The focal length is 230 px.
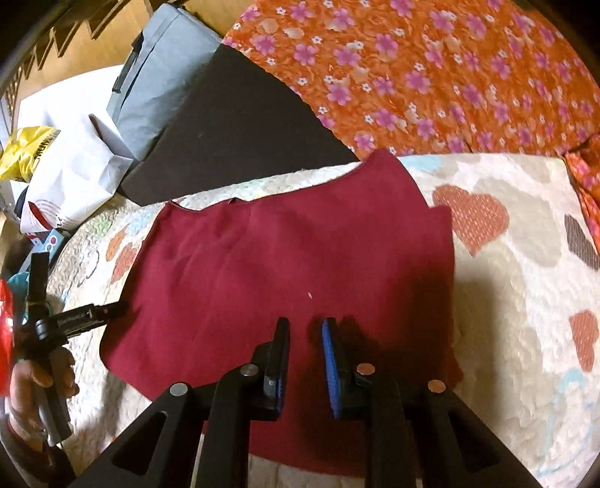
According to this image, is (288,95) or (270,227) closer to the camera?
(270,227)

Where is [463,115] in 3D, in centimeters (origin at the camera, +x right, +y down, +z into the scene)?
(22.6, -21.0, 21.0)

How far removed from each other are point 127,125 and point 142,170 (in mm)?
134

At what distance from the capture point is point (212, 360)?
0.148 metres

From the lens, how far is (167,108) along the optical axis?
332mm

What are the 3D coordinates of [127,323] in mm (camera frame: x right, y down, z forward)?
(-200, 66, 206)

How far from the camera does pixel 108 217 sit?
1.713 ft

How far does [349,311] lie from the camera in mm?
148

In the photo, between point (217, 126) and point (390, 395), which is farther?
point (217, 126)

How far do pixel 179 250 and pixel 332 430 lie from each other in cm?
24.1

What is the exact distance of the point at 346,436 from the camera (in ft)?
0.330

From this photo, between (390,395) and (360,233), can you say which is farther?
(360,233)

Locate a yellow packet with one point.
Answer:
(26, 146)

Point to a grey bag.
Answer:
(158, 90)

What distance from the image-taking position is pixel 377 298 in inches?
5.81

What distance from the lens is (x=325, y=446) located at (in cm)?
10.0

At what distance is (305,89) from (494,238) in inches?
11.70

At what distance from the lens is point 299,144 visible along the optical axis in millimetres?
327

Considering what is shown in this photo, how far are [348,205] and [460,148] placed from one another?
241 millimetres
